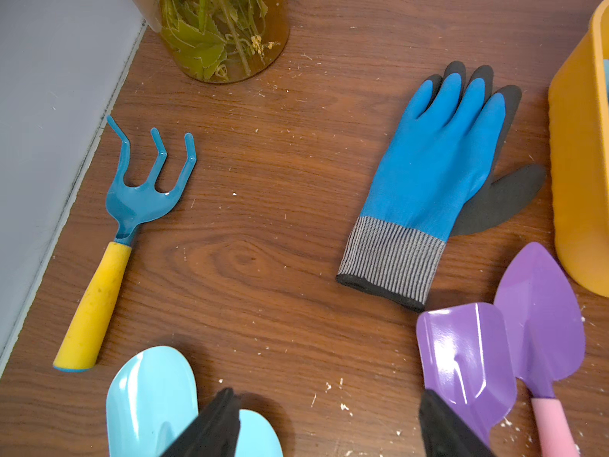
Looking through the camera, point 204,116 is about 0.302 meters away.
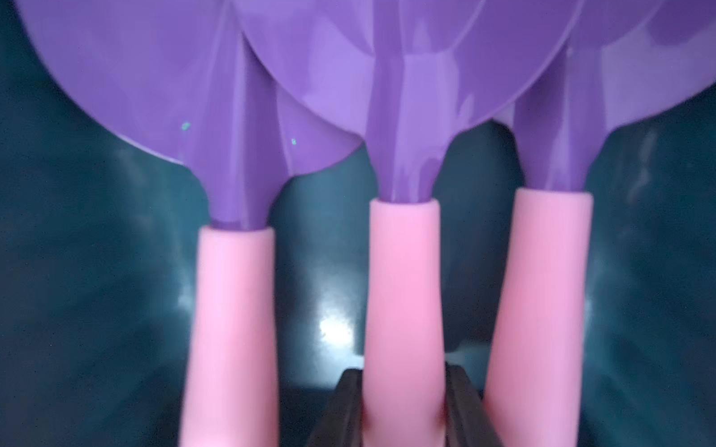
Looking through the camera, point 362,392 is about 0.081 meters away.
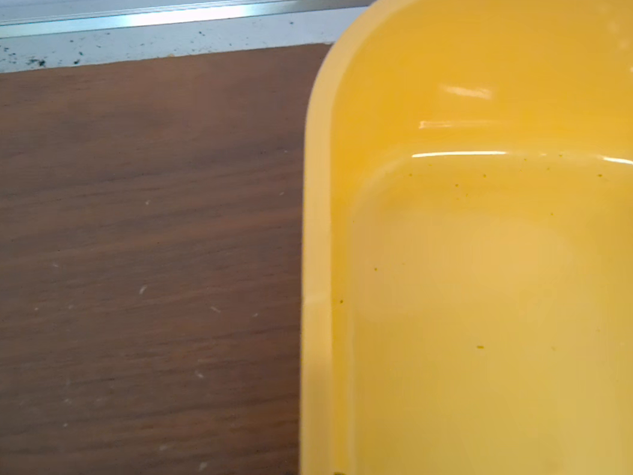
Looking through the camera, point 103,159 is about 0.161 meters away.
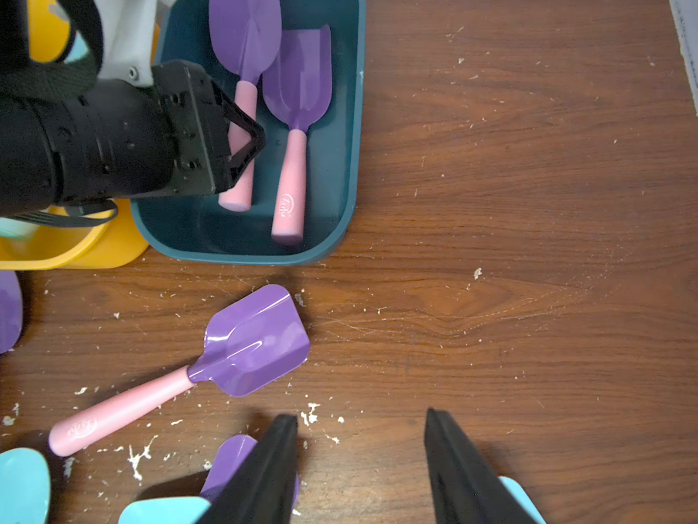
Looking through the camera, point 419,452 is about 0.242 meters away.
